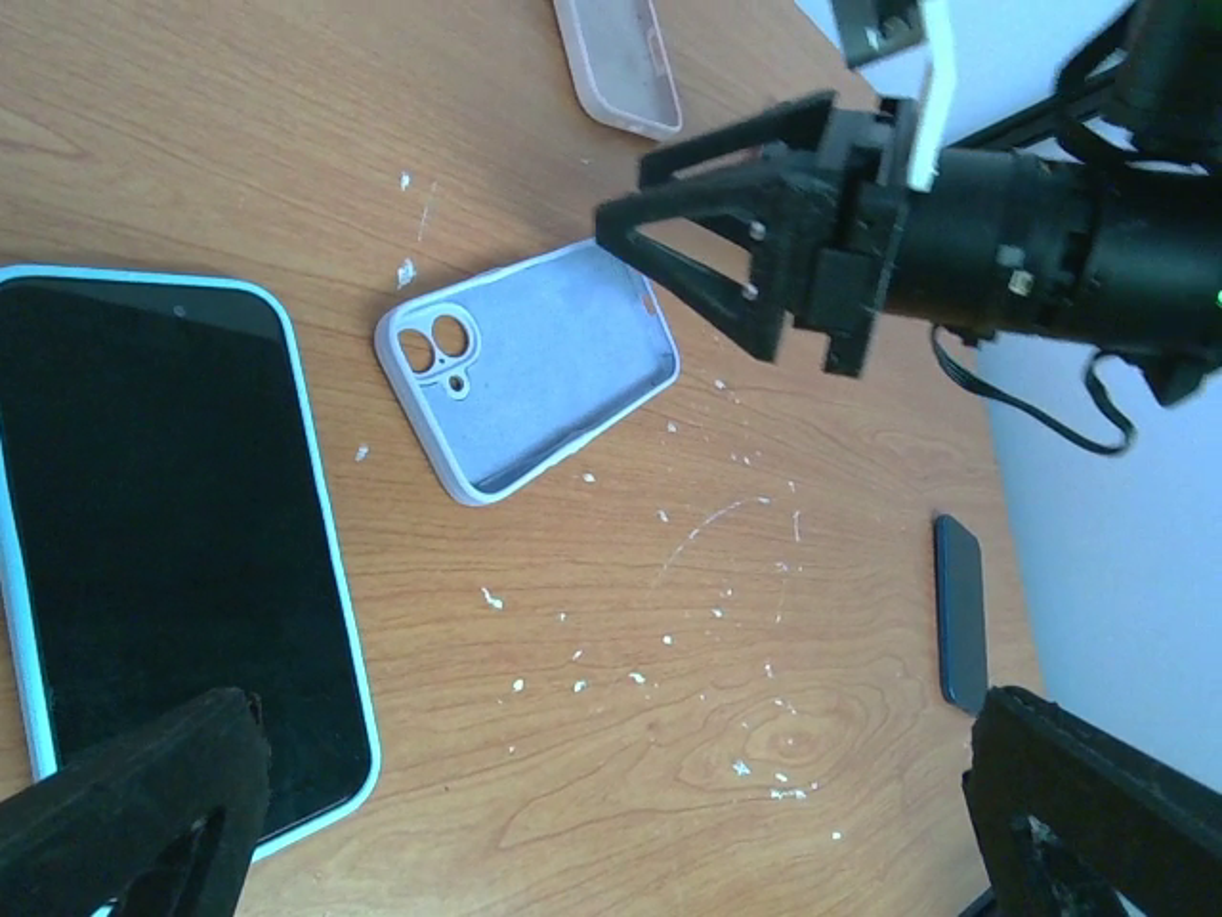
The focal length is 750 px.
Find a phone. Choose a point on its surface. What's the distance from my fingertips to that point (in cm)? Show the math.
Where the fingertips would meet: at (615, 734), depth ≈ 9.5 cm
Phone: at (961, 616), depth ≈ 56.9 cm
Ahead = object depth − fingertip depth = 56.9 − 9.5 = 47.4 cm
Right of the fingertips ≈ 27.2 cm
Down from the fingertips ≈ 8.4 cm
Total distance = √(ahead² + right² + down²) = √(47.4² + 27.2² + 8.4²) = 55.3 cm
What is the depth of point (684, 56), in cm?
46.1
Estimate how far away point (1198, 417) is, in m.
0.676
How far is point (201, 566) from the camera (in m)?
0.186
